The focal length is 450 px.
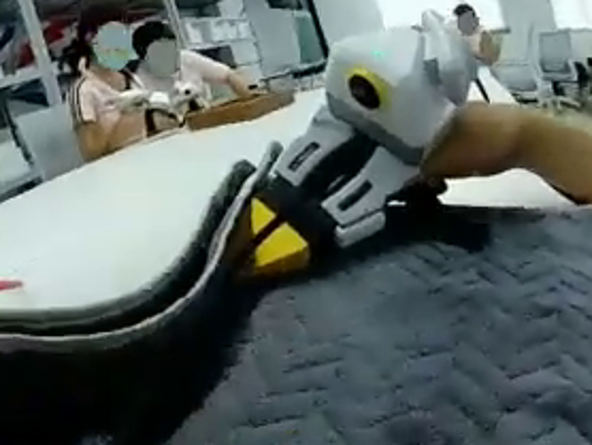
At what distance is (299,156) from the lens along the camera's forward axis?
0.892 feet

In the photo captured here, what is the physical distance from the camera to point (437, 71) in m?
0.226

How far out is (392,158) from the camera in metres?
0.257

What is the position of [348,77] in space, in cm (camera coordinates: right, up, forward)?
(3.2, 7.8, 23.9)

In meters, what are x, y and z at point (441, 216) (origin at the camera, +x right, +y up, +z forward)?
(0.104, 0.006, 0.306)

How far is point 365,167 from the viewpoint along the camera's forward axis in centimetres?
25.8

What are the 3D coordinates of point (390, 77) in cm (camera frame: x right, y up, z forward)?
(5.4, 7.6, 22.8)

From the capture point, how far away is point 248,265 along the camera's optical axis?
0.834 ft

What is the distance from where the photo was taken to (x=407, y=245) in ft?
0.910

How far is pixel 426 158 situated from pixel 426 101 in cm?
4.9

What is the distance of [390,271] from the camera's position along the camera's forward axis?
0.833 feet

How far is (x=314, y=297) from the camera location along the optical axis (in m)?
0.244

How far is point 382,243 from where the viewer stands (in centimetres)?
28.7
